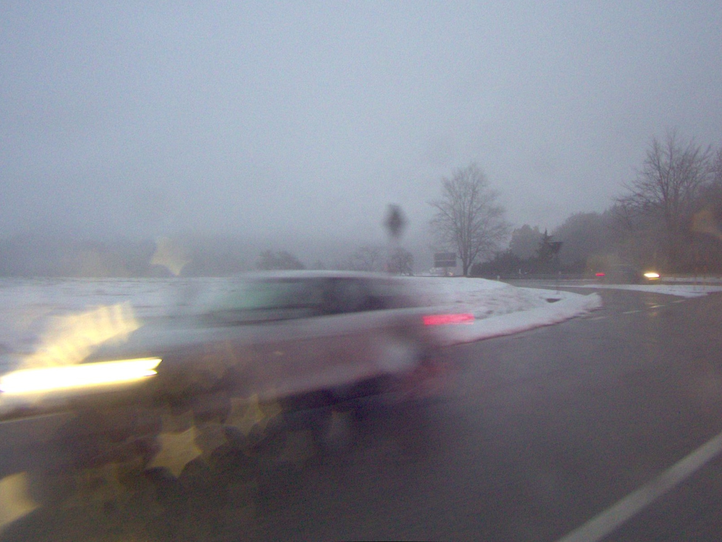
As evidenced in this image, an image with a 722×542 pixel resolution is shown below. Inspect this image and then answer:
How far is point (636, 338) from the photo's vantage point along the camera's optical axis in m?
9.31

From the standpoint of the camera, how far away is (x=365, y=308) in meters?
4.62

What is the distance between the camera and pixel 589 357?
7377 mm

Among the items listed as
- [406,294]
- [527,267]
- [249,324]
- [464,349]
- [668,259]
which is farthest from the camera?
[527,267]

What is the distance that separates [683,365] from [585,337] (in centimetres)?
290

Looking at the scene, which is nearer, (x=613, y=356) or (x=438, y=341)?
(x=438, y=341)

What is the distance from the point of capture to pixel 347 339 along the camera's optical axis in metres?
4.37

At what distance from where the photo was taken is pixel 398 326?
4.76 m

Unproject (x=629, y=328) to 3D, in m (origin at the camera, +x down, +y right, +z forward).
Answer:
(1.40, 6.84, 10.85)

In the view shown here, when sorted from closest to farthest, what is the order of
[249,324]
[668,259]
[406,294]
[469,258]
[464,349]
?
[249,324]
[406,294]
[464,349]
[668,259]
[469,258]

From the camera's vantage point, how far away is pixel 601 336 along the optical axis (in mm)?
9894

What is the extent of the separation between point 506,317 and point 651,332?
3.65 metres

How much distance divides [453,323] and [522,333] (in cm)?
612

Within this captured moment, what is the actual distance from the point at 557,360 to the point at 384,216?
4.27m

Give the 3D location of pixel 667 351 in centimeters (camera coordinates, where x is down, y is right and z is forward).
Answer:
(143, 564, 779)

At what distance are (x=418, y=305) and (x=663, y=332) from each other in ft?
27.0

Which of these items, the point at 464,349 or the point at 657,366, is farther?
the point at 657,366

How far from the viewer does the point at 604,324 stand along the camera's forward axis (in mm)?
11447

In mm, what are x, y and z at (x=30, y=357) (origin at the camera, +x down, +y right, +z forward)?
(1323, -5235, 7439)

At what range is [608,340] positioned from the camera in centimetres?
906

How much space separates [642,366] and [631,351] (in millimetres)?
1314

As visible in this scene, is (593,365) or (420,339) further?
(593,365)

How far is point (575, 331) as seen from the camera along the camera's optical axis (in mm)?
10506
